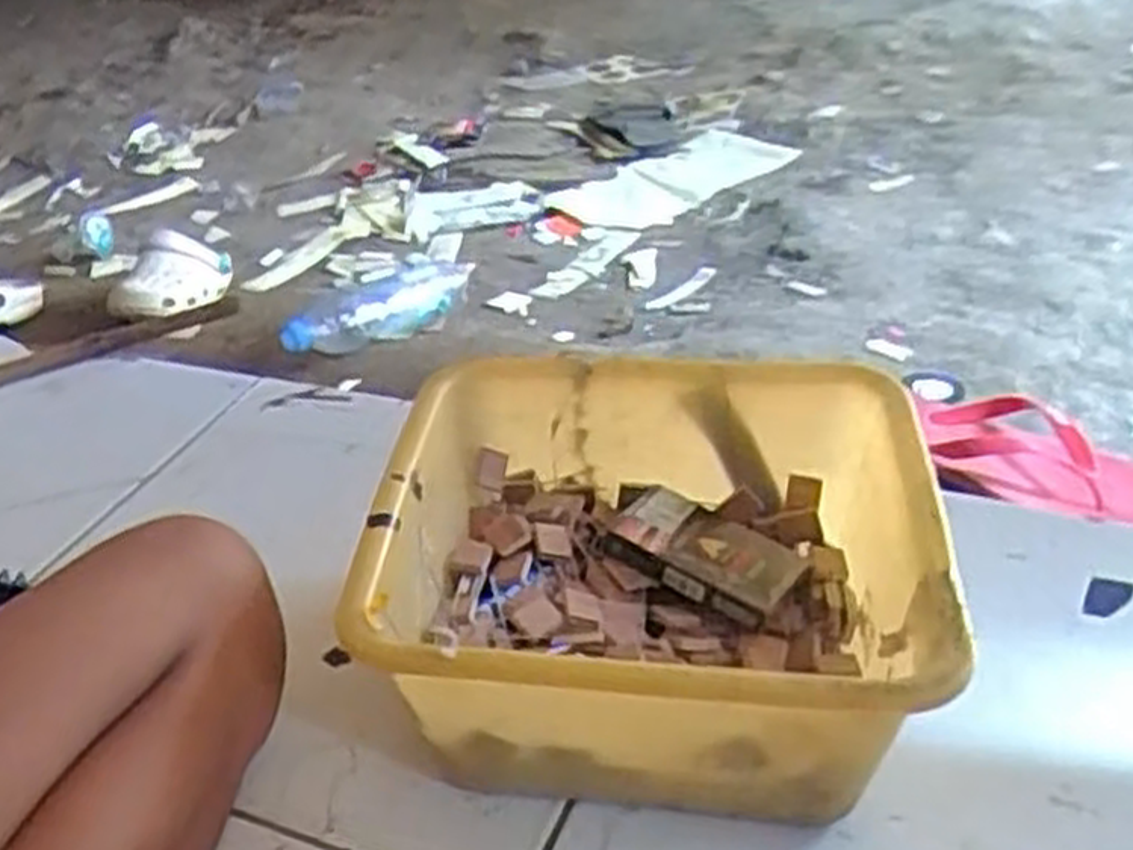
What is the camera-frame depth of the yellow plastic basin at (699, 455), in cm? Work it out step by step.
Edge pixels: (333, 615), (969, 611)
Actual span parallel to the image plane ≈ 33.8 cm
Span in the image = √((969 − 333)² + (615 − 611)²) = 636 px
Focal length ≈ 1190 px
Depth = focal length × actual span / span in the image = 1190 × 33.8 / 636 = 63.2 cm
